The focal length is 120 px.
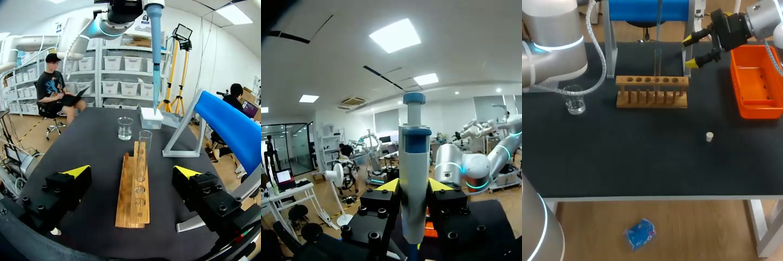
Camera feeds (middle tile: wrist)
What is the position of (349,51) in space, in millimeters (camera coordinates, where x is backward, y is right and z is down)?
(-1472, -752, -1276)

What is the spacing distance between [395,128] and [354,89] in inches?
130.60

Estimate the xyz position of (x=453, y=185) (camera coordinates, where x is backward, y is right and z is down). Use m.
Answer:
(-0.267, 0.172, 0.159)

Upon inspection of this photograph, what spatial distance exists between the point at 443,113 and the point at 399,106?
2060 millimetres

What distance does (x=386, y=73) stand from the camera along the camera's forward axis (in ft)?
8.030

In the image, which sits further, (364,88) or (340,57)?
(364,88)

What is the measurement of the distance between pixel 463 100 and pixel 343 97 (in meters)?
4.762

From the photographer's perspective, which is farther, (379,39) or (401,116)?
(401,116)

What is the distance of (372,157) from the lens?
296.3cm

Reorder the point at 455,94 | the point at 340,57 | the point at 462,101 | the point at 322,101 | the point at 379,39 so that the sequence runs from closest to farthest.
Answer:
the point at 379,39 < the point at 340,57 < the point at 322,101 < the point at 455,94 < the point at 462,101

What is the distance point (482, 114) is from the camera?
381.8cm

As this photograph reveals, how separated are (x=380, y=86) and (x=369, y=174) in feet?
8.145

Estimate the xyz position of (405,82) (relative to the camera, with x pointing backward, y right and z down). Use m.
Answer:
(-3.078, 0.368, -1.358)

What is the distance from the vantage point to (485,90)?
3.081 metres

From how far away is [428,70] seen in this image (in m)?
2.338

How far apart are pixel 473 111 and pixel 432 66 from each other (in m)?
3.305

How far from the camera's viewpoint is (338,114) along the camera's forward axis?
16.121 feet

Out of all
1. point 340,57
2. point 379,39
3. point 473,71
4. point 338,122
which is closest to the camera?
point 379,39

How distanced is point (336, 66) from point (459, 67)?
2672 millimetres

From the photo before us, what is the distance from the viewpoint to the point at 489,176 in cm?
30.0

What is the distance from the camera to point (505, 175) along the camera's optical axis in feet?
3.694

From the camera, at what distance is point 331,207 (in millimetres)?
1710

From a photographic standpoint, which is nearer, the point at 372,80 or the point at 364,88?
the point at 372,80
